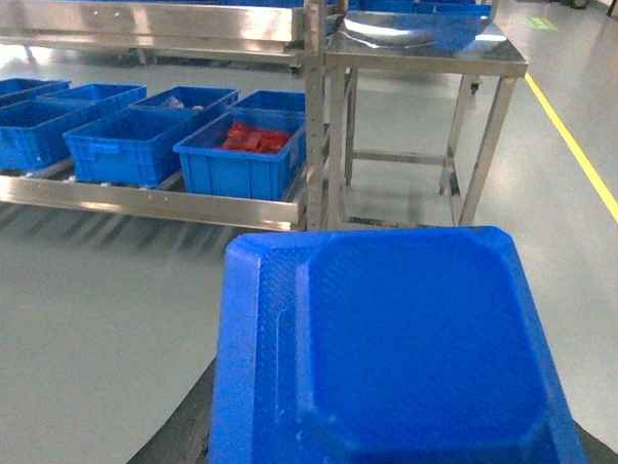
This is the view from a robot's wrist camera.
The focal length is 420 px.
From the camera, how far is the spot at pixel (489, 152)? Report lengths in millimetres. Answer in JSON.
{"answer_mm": 1266}
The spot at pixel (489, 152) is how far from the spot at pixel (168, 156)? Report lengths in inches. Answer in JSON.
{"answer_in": 41.9}
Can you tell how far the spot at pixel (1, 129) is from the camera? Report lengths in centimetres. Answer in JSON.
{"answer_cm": 146.6}
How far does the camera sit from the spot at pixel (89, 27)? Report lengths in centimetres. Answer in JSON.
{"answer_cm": 109.0}
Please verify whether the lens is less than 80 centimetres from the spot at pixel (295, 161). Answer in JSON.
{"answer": false}
